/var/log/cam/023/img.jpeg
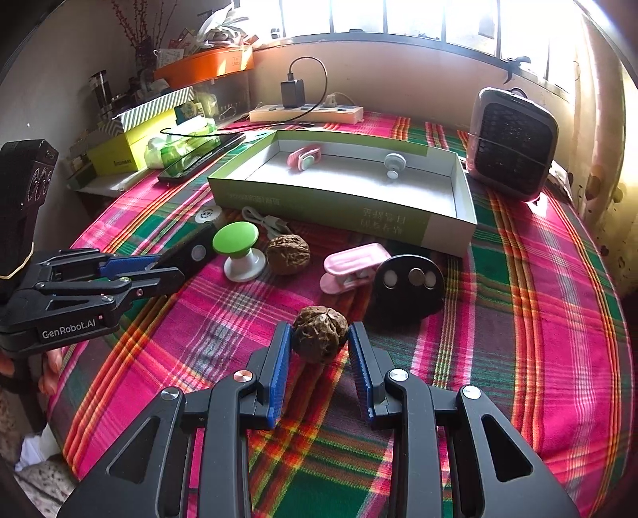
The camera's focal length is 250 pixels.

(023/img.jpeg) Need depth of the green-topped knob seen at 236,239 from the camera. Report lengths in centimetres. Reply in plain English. Its depth is about 16.0 centimetres.
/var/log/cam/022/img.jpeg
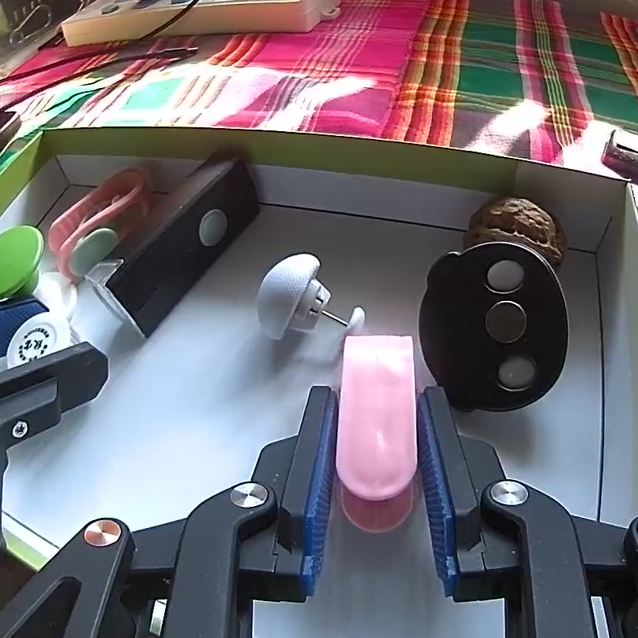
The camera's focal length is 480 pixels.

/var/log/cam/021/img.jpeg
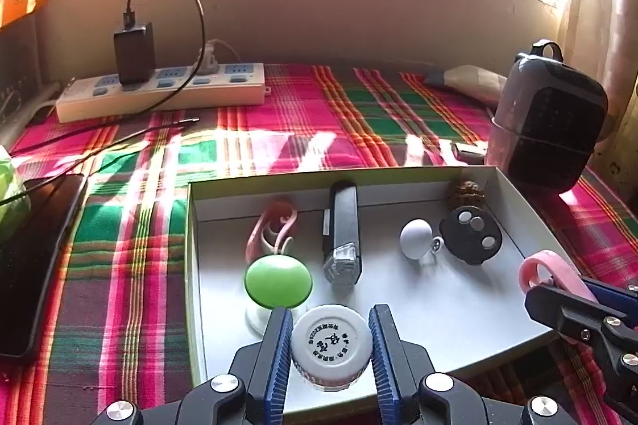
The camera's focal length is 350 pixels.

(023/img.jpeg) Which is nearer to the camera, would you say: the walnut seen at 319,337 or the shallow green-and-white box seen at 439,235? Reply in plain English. Should be the walnut.
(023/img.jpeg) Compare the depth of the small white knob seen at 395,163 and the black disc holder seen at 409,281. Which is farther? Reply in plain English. The small white knob sits farther back.
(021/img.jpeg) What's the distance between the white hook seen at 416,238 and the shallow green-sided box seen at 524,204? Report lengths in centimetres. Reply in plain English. Estimated: 10.3 centimetres.
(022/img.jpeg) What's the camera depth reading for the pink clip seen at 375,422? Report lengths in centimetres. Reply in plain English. It's about 10.4 centimetres away.
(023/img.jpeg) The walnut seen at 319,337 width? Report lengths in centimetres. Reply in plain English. It's about 2.6 centimetres across.
